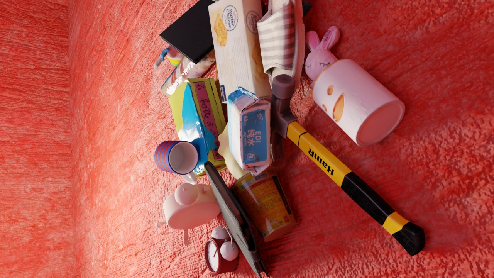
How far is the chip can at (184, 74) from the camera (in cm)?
95.3
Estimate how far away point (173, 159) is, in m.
0.774
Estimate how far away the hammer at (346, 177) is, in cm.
54.4
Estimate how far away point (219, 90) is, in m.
0.866
